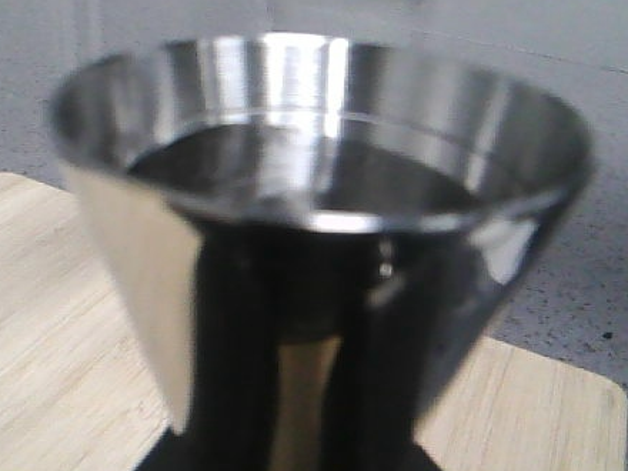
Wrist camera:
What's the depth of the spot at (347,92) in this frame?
The distance from the camera to the spot at (347,92) is 11.0 centimeters.
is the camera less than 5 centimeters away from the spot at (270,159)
No
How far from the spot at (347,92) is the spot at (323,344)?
The distance separating the spot at (323,344) and the spot at (347,92) is roughly 5.8 centimeters.
